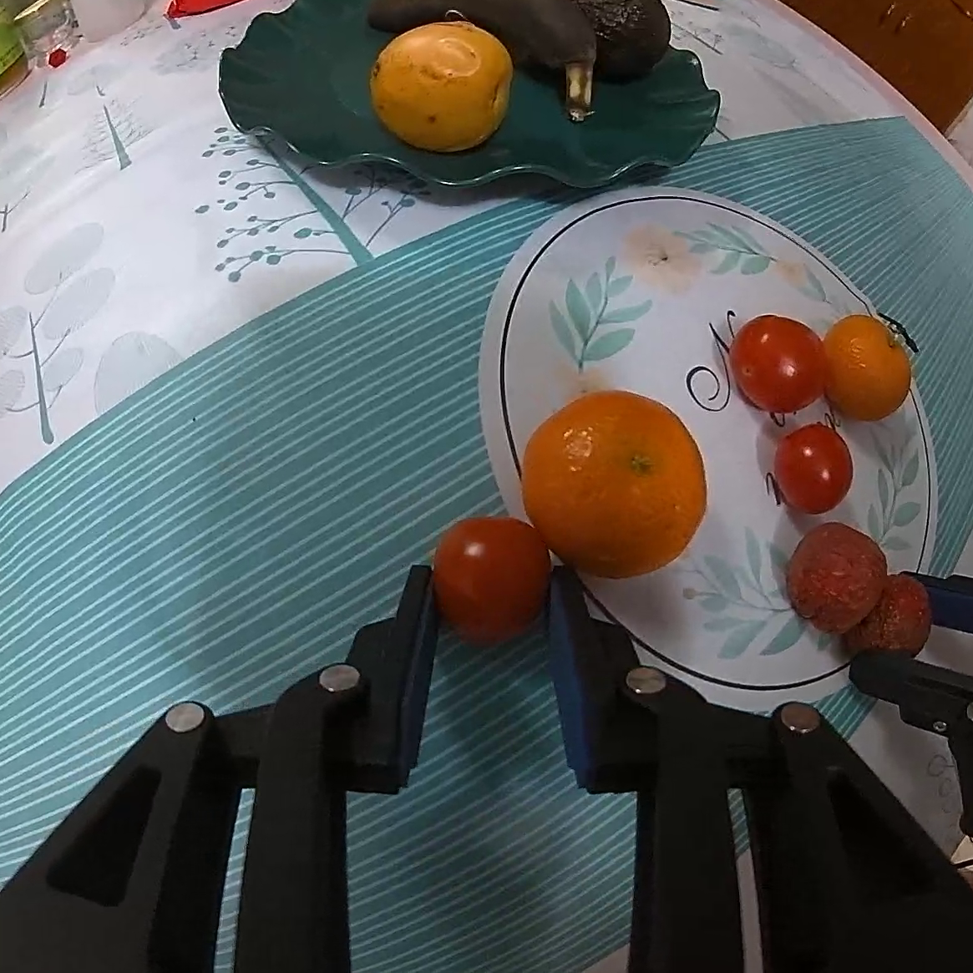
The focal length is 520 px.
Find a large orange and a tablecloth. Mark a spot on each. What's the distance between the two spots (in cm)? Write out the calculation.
Large orange: at (615, 481), depth ≈ 10.8 cm
Tablecloth: at (151, 472), depth ≈ 13.1 cm
Gap across the image ≈ 12.7 cm
Depth gap = 13.1 − 10.8 = 2.3 cm
Straight-line distance = √(gap across the image² + depth gap²) = √(12.7² + 2.3²) = 12.9 cm
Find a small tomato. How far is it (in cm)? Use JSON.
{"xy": [490, 576], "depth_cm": 10.9}
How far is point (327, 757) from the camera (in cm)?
6.2
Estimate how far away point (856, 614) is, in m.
0.114
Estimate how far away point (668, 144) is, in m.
0.177
